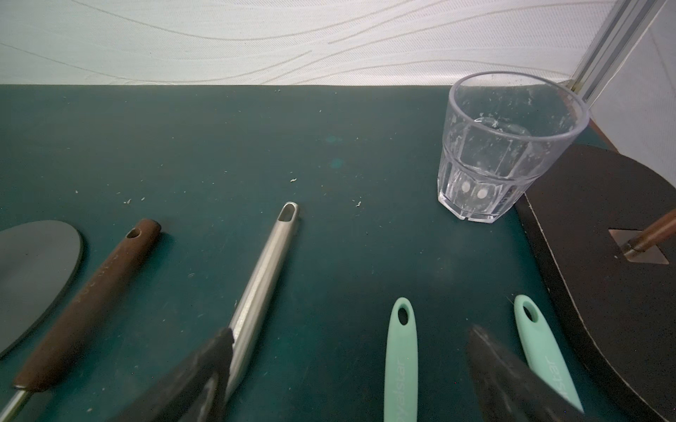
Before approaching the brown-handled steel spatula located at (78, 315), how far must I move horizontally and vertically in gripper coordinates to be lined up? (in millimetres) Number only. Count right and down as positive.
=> (-192, 53)
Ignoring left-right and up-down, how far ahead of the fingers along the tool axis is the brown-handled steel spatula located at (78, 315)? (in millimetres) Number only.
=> 54
